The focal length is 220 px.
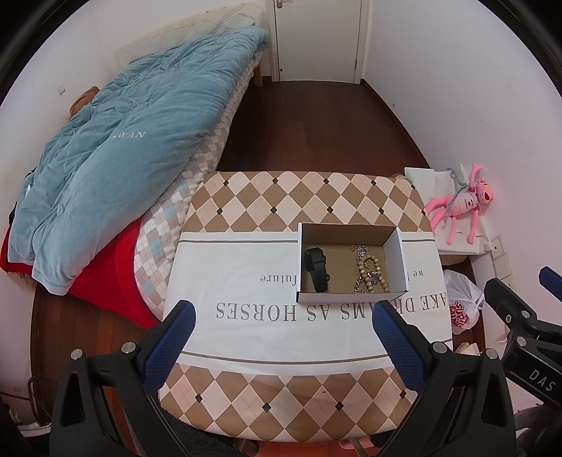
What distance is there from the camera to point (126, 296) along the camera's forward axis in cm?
38.2

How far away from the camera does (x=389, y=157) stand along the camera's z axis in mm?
1193

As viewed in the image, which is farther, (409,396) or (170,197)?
(170,197)

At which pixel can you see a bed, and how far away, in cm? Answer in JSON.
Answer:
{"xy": [197, 148], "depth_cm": 53.2}

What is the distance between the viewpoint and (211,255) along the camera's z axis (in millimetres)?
417

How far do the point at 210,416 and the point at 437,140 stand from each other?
147.3cm

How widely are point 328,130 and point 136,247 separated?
53.92 inches

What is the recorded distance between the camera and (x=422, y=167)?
1.112 m

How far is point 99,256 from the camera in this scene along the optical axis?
34.9 cm

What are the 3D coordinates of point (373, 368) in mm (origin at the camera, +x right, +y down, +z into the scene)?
(156, 223, 300)

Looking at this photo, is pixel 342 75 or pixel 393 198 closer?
pixel 393 198

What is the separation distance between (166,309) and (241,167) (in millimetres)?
978

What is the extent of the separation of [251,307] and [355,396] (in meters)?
0.245

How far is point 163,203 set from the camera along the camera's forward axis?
1.474 ft

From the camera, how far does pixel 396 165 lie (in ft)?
3.796

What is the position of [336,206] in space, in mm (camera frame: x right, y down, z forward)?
(119, -71, 460)

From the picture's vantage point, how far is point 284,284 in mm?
384

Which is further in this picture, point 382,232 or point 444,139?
point 444,139

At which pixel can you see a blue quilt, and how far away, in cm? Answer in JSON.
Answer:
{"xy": [116, 155], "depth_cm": 34.5}
